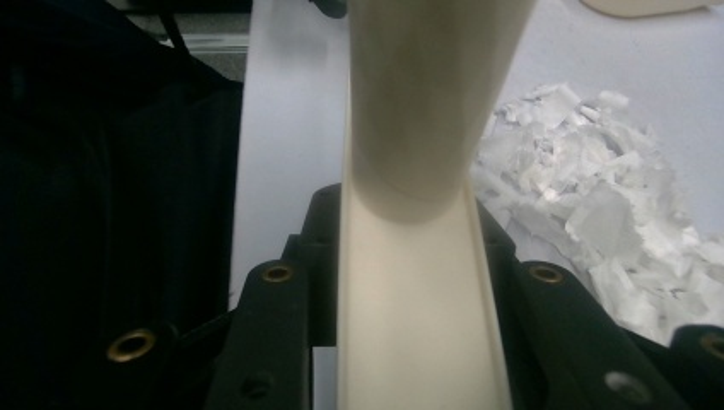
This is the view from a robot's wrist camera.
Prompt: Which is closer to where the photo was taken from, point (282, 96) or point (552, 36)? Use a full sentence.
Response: Measured from the camera, the closer of point (282, 96) and point (552, 36) is point (282, 96).

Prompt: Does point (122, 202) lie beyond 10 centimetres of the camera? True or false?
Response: True

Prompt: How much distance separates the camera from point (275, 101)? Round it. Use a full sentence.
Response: In this image, the depth of point (275, 101) is roughly 21 centimetres.

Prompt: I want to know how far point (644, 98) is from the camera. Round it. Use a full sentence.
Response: Point (644, 98) has a depth from the camera of 23 centimetres.

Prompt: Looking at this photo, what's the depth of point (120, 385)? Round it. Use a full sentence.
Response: Looking through the camera, point (120, 385) is about 5 centimetres away.

